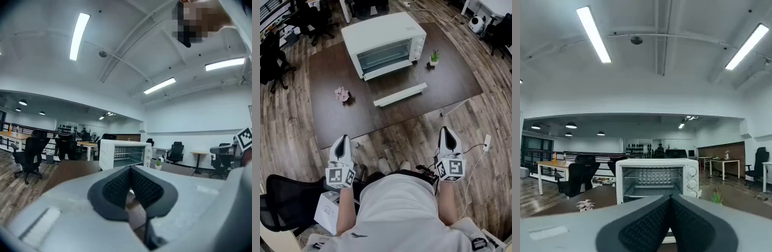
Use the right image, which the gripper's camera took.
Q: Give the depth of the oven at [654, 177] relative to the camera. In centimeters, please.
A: 75.6 cm.
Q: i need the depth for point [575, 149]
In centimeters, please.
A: The camera is 496.0 cm from point [575, 149].
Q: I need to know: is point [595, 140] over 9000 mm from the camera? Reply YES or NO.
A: NO.
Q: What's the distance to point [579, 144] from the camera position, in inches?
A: Close to 196.2 in.
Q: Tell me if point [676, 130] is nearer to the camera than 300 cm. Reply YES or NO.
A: NO.
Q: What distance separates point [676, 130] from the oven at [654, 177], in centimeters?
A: About 424.3 cm, straight-line.
